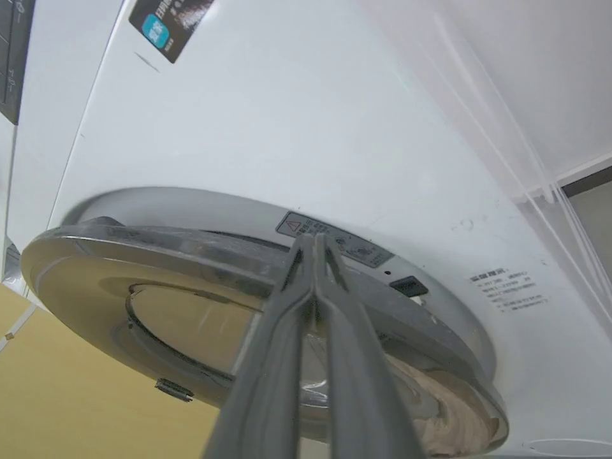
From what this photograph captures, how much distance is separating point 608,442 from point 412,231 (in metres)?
0.44

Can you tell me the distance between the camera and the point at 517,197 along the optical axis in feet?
0.48

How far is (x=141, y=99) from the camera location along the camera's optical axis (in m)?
0.16

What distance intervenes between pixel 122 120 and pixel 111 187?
64 millimetres

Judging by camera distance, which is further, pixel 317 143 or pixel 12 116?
pixel 12 116

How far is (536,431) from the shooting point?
0.37 metres

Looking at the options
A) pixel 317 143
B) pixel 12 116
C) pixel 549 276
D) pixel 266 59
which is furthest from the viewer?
pixel 12 116

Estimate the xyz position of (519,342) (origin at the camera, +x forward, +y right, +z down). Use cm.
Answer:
(22.6, 15.8, 8.3)

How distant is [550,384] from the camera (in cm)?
26.9

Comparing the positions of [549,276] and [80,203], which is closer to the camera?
[549,276]

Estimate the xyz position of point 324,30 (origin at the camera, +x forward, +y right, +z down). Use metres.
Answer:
(0.110, 0.007, -0.071)

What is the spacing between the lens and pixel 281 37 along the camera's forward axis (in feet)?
0.38

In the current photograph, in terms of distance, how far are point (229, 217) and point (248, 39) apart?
10.2cm

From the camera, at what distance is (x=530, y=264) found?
0.548 feet

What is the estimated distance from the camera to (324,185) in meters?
0.16

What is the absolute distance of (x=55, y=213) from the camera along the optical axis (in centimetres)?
26.3

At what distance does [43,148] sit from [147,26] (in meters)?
0.14

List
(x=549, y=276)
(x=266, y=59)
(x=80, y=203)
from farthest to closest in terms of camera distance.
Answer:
(x=80, y=203) > (x=549, y=276) > (x=266, y=59)

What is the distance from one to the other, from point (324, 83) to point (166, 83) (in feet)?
0.25

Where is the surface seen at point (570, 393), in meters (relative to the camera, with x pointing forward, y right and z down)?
(0.274, 0.241, 0.150)

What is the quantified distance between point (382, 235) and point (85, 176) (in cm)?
20.5

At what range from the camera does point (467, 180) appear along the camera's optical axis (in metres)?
0.14

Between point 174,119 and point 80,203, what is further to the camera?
point 80,203
